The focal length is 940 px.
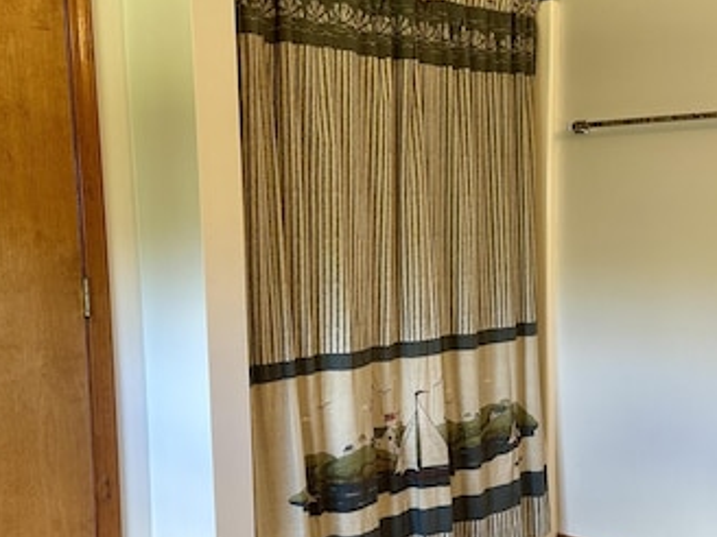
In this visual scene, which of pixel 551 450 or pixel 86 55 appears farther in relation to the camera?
pixel 551 450

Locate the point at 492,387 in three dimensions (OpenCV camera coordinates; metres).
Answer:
(0.44, 0.39, 3.10)

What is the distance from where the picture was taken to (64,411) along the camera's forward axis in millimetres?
2216

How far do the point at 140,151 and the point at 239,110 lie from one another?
0.26 meters

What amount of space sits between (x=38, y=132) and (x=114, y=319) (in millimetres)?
484

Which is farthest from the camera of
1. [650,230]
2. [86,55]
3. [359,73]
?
[650,230]

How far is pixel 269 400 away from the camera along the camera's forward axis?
7.93 ft

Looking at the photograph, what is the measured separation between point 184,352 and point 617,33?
6.07ft

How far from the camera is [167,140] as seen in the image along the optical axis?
7.29 feet

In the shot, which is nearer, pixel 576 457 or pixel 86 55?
pixel 86 55

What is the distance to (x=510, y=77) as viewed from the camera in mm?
3165

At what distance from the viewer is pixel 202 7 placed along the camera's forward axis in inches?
84.7

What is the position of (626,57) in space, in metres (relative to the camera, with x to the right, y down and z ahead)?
(0.87, -0.69, 3.16)

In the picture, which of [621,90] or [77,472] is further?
[621,90]

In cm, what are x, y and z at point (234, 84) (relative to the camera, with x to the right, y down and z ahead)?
(-29, -43, 222)

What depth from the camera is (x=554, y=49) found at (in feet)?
10.8

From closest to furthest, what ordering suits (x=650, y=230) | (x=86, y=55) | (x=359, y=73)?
(x=86, y=55) < (x=359, y=73) < (x=650, y=230)

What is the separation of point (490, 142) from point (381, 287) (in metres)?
0.68

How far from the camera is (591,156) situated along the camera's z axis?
3261 mm

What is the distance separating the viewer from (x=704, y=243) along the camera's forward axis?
3005mm

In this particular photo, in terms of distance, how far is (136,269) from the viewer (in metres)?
2.34

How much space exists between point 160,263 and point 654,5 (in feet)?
6.00

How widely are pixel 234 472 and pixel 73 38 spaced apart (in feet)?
3.60
